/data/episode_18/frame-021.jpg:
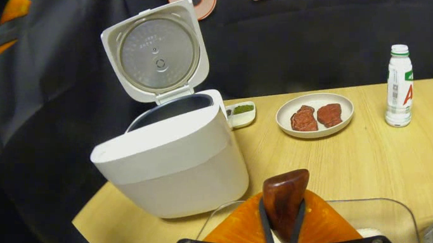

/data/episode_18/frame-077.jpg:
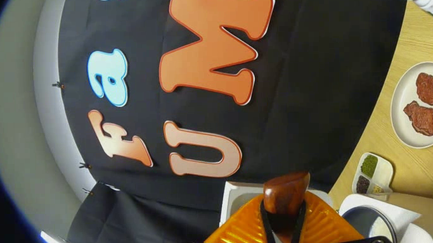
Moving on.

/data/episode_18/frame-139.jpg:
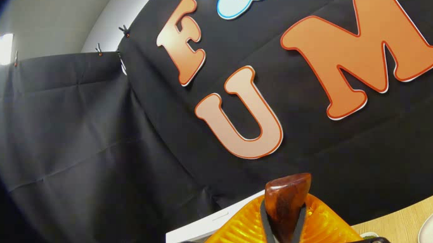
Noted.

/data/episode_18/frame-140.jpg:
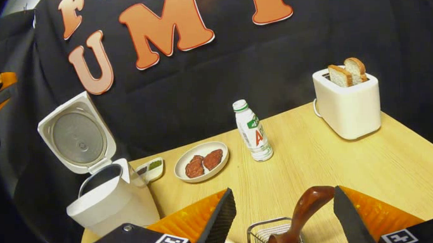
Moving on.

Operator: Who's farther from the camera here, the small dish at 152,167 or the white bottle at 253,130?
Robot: When the small dish at 152,167 and the white bottle at 253,130 are compared by camera distance, the farther is the small dish.
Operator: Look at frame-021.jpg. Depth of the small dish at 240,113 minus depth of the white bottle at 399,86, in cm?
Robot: The front-to-back separation from the white bottle at 399,86 back to the small dish at 240,113 is 39.3 cm.
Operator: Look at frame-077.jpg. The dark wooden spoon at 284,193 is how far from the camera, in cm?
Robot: The picture puts the dark wooden spoon at 284,193 at a depth of 10.2 cm.
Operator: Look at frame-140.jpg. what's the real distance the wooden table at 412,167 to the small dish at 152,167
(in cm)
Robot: The distance separating the wooden table at 412,167 and the small dish at 152,167 is roughly 85.3 cm.
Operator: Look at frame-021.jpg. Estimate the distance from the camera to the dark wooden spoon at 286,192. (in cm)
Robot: The depth at the dark wooden spoon at 286,192 is 10.3 cm.
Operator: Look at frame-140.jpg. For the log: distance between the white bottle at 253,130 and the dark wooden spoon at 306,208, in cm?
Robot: Measured point to point, the white bottle at 253,130 and the dark wooden spoon at 306,208 are 35.1 cm apart.
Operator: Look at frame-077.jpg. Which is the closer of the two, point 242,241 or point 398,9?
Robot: Looking at point 242,241 and point 398,9, the camera sits closer to point 242,241.
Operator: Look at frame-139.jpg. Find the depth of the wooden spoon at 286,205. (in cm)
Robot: The depth of the wooden spoon at 286,205 is 10.4 cm.
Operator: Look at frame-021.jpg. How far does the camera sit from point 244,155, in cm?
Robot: In camera coordinates, point 244,155 has a depth of 47.5 cm.
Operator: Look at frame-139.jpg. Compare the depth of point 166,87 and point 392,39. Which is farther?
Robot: As for point 166,87 and point 392,39, the farther away is point 166,87.
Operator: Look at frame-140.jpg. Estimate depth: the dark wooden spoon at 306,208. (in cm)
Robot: Measured from the camera, the dark wooden spoon at 306,208 is 16.2 cm away.
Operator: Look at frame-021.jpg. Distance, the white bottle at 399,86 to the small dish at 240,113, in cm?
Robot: Straight-line distance, the white bottle at 399,86 to the small dish at 240,113: 48.0 cm.
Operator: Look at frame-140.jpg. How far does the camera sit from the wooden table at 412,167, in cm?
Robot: The estimated depth of the wooden table at 412,167 from the camera is 25.2 cm.
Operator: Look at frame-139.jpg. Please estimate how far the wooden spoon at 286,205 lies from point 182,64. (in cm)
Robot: The straight-line distance between the wooden spoon at 286,205 and point 182,64 is 77.8 cm.
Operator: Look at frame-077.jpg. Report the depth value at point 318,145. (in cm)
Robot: Point 318,145 sits 69.2 cm from the camera.
